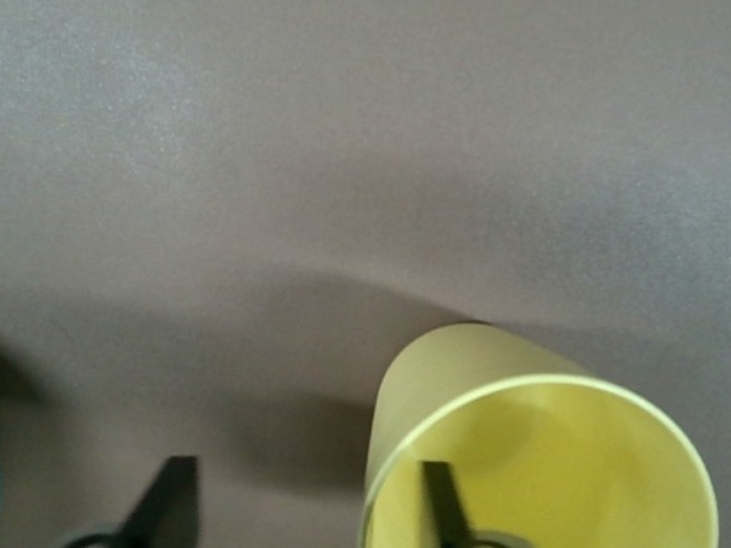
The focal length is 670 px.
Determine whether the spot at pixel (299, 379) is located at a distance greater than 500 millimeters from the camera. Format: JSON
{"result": false}
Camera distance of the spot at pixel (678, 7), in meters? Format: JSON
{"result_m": 0.202}
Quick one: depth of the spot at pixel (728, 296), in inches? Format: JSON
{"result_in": 8.6}
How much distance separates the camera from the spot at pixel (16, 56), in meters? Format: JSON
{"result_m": 0.195}
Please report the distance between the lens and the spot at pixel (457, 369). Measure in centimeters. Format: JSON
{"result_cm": 16.1}
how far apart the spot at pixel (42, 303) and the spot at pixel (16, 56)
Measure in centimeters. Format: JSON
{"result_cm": 7.6}
